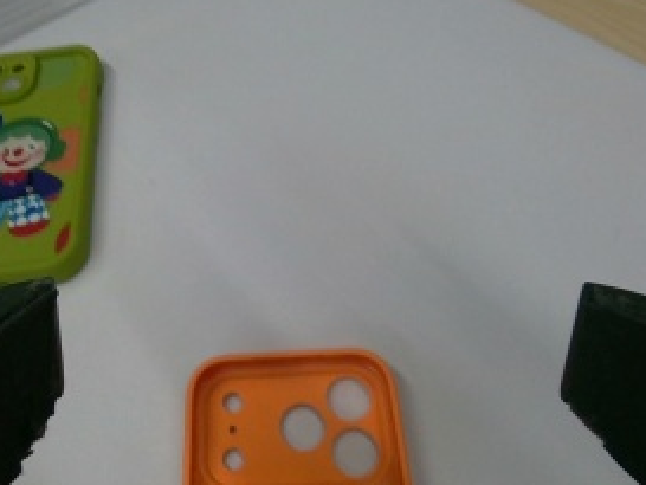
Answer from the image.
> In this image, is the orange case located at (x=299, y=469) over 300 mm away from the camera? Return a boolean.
false
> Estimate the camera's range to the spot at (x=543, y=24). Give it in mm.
310
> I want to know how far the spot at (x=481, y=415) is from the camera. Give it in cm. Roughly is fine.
19
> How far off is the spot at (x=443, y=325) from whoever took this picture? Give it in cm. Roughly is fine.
21
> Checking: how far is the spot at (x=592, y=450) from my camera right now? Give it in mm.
187
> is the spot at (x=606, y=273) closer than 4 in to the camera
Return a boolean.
false
